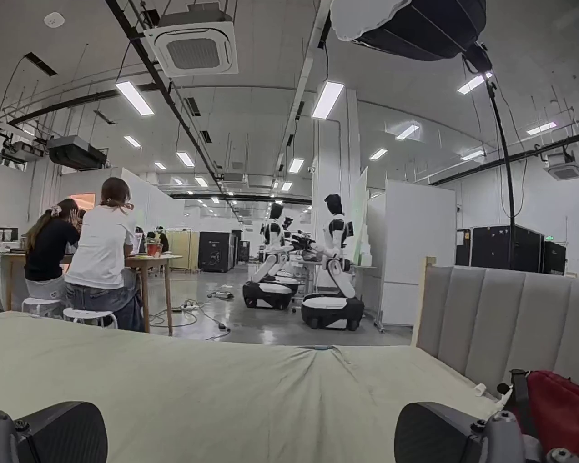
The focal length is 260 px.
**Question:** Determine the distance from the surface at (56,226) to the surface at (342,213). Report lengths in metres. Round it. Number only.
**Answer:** 2.8

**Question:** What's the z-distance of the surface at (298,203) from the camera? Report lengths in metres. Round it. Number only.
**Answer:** 7.8

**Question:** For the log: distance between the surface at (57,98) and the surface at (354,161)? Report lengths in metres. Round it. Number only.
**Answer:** 7.7

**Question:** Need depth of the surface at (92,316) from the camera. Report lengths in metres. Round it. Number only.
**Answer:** 1.0

